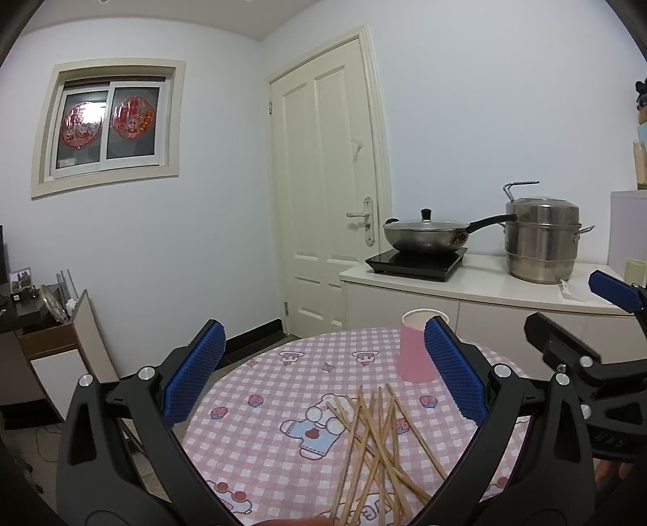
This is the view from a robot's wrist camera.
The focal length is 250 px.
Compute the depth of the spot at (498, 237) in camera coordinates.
84.6 centimetres

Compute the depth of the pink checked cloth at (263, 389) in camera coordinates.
37.0 centimetres

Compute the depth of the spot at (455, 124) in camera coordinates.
86.6 centimetres

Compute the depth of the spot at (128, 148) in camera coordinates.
109.1 centimetres

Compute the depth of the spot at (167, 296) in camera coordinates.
129.1 centimetres

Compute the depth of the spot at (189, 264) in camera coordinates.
139.8 centimetres

